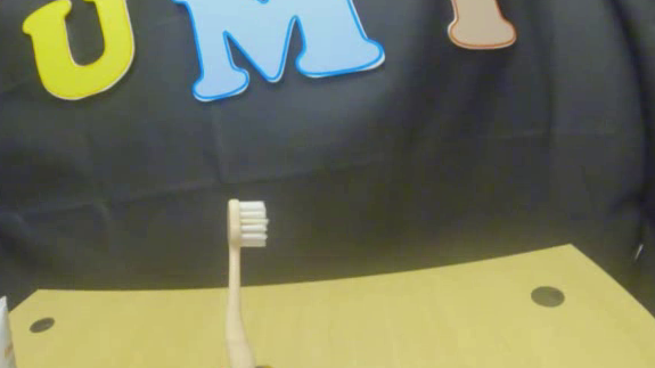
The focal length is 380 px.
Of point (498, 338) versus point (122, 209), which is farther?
point (122, 209)

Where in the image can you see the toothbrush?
(242, 351)

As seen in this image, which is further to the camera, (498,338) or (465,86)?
(465,86)

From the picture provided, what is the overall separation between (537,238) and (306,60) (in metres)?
0.577

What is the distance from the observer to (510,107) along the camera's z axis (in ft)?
2.054

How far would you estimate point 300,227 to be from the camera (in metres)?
0.721

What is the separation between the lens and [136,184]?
0.745 meters

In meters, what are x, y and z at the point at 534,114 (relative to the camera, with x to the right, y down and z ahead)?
(0.396, -0.161, 0.622)

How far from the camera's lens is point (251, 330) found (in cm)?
46.2

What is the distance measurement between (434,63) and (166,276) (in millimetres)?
766

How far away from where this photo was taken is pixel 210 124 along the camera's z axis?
0.696m

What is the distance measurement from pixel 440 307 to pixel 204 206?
0.505 meters

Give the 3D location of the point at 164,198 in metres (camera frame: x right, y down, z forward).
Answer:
(-0.343, 0.028, 0.746)

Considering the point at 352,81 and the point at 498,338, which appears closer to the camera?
the point at 498,338

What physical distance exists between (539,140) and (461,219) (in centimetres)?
23.5

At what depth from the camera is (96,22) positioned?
656mm

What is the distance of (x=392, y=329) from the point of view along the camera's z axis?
446mm

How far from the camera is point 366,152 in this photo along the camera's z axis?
2.202ft
